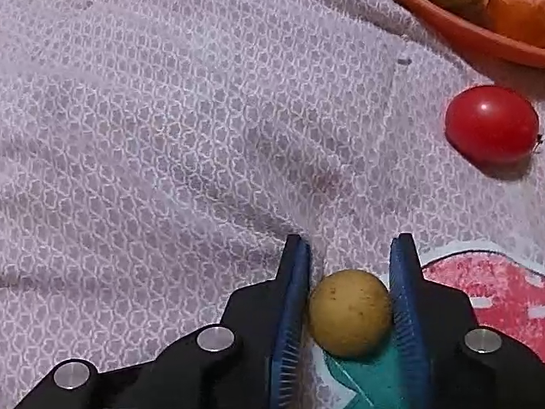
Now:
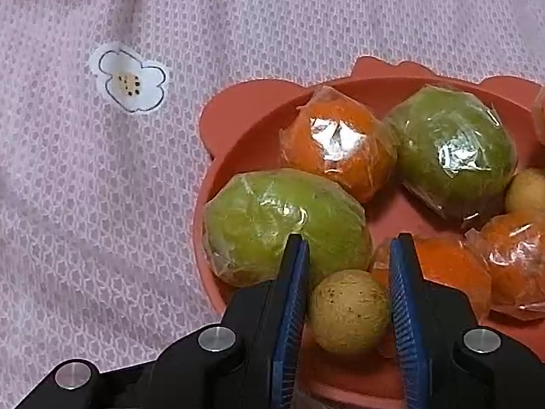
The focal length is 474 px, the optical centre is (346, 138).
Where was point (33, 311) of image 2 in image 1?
out of view
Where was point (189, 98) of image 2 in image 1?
out of view
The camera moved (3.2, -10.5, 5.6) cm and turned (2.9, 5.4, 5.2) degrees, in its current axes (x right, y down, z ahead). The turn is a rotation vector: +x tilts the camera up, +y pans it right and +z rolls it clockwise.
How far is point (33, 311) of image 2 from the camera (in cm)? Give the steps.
Match in image 1: out of view, so can't triangulate
Estimated depth: about 11.6 cm
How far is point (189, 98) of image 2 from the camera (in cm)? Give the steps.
Match in image 1: out of view, so can't triangulate
Estimated depth: about 18.2 cm
